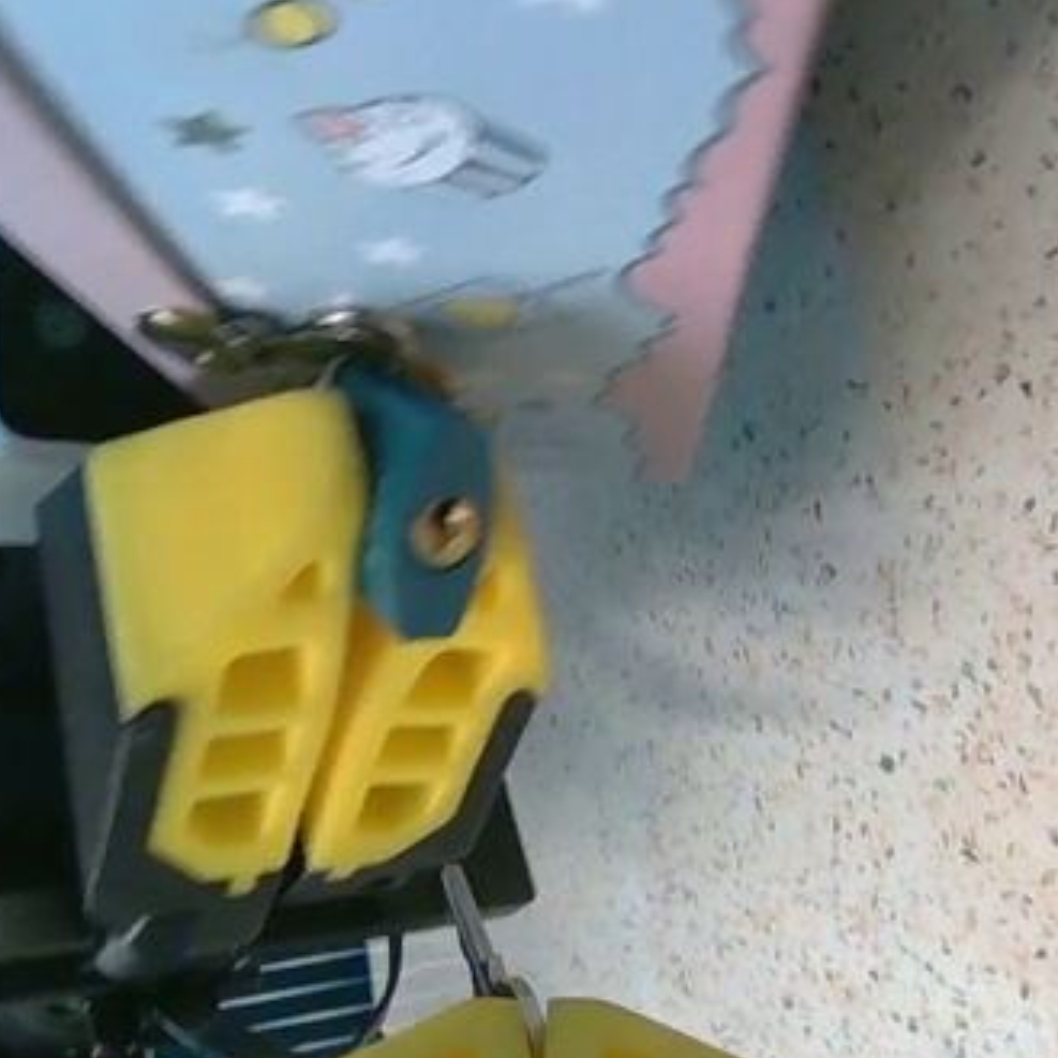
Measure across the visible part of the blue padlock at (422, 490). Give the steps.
Real size ≈ 2.8 cm
Edge pixels: (413, 380), (436, 636)
Apparent size = sqrt((436 - 413)^2 + (636 - 380)^2) = 257 px
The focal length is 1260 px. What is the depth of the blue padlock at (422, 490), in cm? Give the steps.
Depth = focal length * real size / apparent size = 1260 * 2.8 / 257 = 13.7 cm
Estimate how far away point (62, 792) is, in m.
0.184
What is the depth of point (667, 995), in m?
0.328
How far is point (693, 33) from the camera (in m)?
0.084
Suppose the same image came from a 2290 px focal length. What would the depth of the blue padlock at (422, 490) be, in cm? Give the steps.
Depth = focal length * real size / apparent size = 2290 * 2.8 / 257 = 24.9 cm
